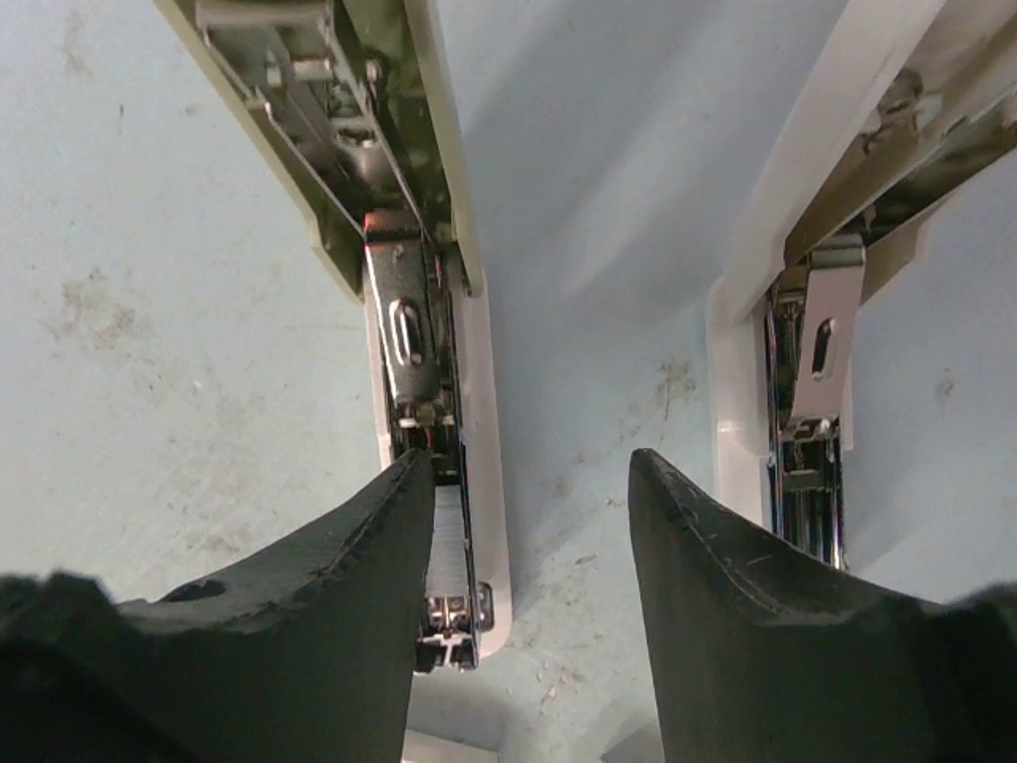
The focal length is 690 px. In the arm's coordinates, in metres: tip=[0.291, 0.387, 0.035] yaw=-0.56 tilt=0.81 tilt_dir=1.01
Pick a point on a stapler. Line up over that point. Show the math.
Stapler: at (321, 67)
Where the gripper would land: (529, 443)
Offset right in the image ~ -0.024 m
Offset up in the image ~ 0.061 m
Image right, in the arm's axes = (cos(yaw), sin(yaw)) = (cos(-0.56), sin(-0.56)) = (0.847, -0.531)
Image up, in the arm's axes = (-sin(yaw), cos(yaw)) = (0.531, 0.847)
Move = offset right * image right + offset up * image up = -0.024 * (0.847, -0.531) + 0.061 * (0.531, 0.847) = (0.012, 0.064) m
Goal = tip + move = (0.291, 0.387) + (0.012, 0.064) = (0.303, 0.451) m
Distance to move = sqrt(0.012**2 + 0.064**2) = 0.065 m
Lined up before moving (within 0.02 m)? 0.065 >= 0.02, so no
